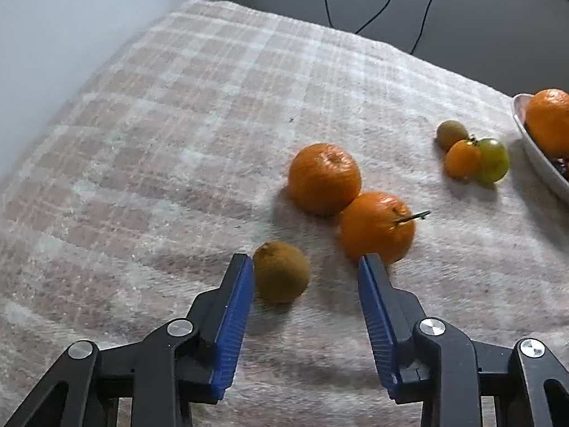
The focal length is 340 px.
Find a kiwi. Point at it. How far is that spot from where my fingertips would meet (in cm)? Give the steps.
Where the fingertips would meet: at (306, 264), depth ≈ 13.1 cm
Kiwi: at (281, 271), depth ≈ 13.8 cm
Forward = object depth - fingertip depth = 13.8 - 13.1 = 0.7 cm
Right of the fingertips ≈ -1.0 cm
Down from the fingertips ≈ 0.5 cm
Straight-line distance = √(forward² + right² + down²) = √(0.7² + (-1.0)² + 0.5²) = 1.3 cm
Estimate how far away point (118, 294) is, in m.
0.128
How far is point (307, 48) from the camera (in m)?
0.321
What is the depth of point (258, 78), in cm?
26.5
